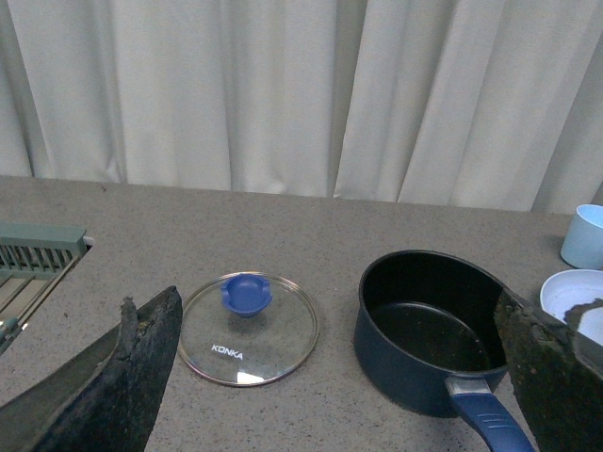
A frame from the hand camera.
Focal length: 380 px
hey which is further back, the surface at column 383, row 247 or the surface at column 21, row 348
Reply in plain English.
=> That would be the surface at column 383, row 247.
Which is further off, the surface at column 222, row 133 or the surface at column 277, row 328? Reply in plain English.
=> The surface at column 222, row 133 is further away.
What is the distance between the camera and the surface at column 309, row 49? Reply in plain English.
=> It's roughly 57.3cm from the lens.
What's the distance to the surface at column 56, row 240 from the camera position? Reply in plain English.
=> I'd estimate 56.3cm.
